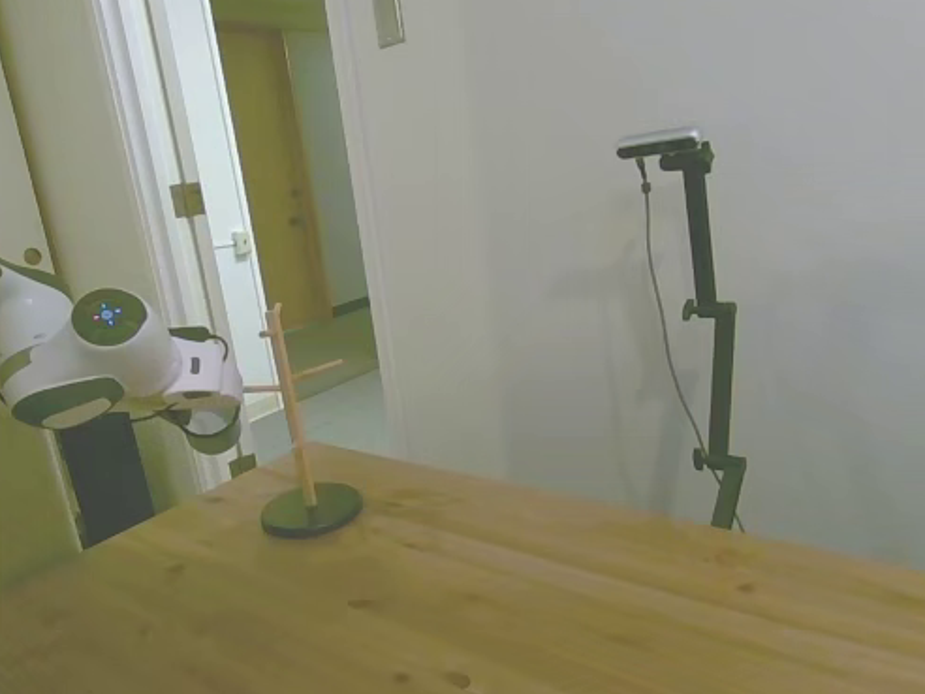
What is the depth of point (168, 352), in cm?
81.8
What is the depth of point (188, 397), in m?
0.886
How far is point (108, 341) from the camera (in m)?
0.738
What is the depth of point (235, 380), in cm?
93.9
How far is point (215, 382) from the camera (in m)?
0.890
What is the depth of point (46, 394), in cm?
74.9
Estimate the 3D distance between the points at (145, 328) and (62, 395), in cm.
10.8
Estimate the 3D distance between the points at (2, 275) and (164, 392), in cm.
20.7
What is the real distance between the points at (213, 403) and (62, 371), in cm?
23.1
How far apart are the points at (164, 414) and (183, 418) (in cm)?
2.8
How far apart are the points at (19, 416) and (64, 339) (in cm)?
9.7
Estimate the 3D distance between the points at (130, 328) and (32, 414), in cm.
13.5
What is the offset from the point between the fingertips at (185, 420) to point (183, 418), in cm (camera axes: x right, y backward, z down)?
1.2, 4.4, -0.6
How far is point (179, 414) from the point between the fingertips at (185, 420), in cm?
6.2
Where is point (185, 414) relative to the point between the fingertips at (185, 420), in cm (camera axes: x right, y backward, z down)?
1.9, 5.8, -1.2
